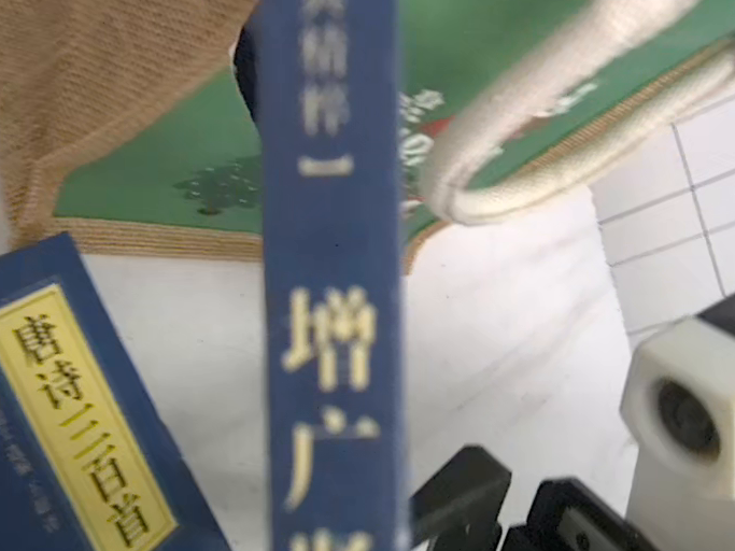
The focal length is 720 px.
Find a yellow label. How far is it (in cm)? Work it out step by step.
Position in the image: (33, 334)
Opposite edges: (43, 452), (121, 413)
Apparent size = sqrt((121 - 43)^2 + (452 - 413)^2) = 87 px
True size: about 2.8 cm
Distance from the camera = focal length * true size / apparent size = 720 * 2.8 / 87 = 23.2 cm
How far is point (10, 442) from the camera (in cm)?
21.8
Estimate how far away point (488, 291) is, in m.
0.566
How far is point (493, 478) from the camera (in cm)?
23.6
